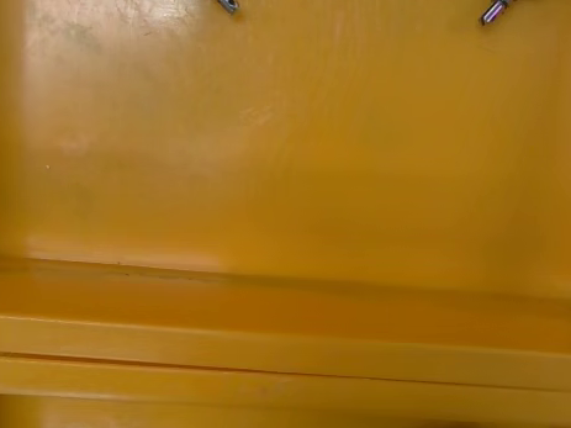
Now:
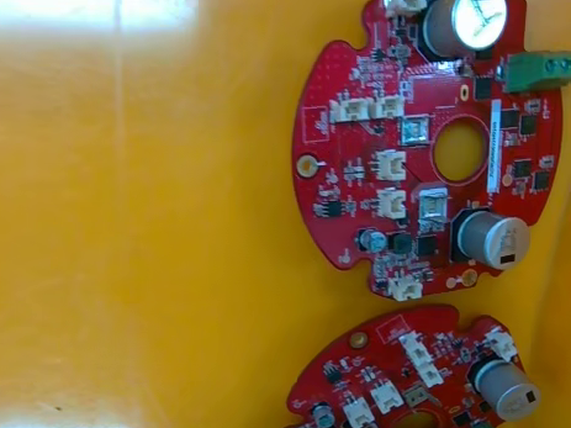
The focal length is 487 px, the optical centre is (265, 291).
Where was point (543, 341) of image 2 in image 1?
out of view
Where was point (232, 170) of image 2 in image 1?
out of view
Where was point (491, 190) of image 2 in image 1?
out of view
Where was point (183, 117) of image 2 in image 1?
out of view
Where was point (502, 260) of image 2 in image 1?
out of view
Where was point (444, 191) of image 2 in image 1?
out of view
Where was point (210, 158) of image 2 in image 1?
out of view
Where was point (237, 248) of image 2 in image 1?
out of view
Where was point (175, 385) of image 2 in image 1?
out of view
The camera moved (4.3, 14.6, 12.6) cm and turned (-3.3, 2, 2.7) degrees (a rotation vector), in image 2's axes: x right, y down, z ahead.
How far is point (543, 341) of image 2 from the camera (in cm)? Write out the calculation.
Same point in image 1: out of view, so can't triangulate
Estimated depth ≈ 18.0 cm
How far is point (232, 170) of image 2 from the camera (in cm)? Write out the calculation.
Same point in image 1: out of view, so can't triangulate
Estimated depth ≈ 15.3 cm
